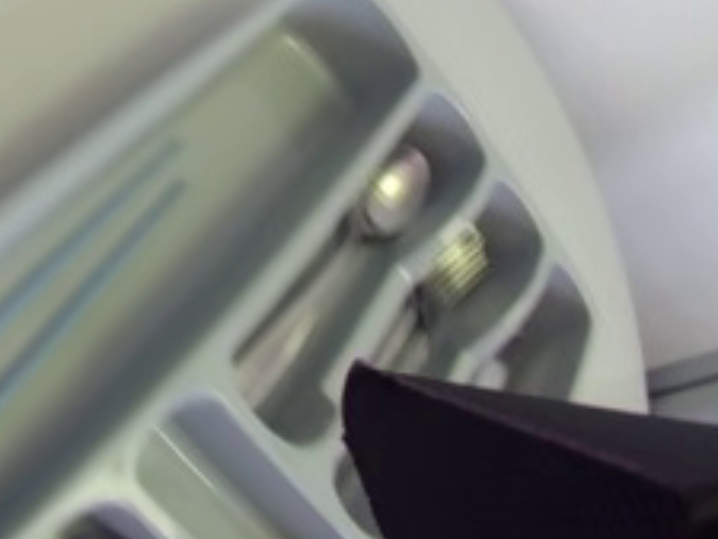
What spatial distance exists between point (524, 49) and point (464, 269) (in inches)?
12.43

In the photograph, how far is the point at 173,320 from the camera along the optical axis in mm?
289

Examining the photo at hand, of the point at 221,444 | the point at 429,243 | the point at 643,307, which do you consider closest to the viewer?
the point at 221,444

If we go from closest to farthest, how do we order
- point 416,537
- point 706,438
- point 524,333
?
1. point 706,438
2. point 416,537
3. point 524,333

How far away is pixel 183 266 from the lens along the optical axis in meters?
0.31

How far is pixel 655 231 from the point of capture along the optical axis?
0.81m

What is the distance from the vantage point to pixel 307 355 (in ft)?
1.11

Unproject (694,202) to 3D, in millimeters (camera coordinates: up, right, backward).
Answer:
(64, 389, -767)

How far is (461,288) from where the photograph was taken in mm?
429

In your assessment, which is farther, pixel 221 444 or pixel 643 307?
pixel 643 307

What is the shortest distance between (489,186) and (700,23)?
395 mm

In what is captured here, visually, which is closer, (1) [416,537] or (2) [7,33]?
(1) [416,537]

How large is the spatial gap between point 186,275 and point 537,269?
0.692 feet

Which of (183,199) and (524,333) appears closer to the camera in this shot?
(183,199)

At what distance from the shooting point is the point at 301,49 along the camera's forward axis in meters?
0.41

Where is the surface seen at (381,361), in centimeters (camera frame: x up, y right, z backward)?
(-4.8, 1.3, -37.8)

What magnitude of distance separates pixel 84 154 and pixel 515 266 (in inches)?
10.75

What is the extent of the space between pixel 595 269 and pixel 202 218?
1.313 ft

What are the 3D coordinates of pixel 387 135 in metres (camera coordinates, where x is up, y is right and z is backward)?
(0.064, 0.015, -0.351)

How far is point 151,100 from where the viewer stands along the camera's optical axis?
0.855 feet

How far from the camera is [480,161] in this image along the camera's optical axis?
0.41 m

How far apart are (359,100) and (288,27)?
5.8 cm

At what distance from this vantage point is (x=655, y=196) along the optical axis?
0.78m
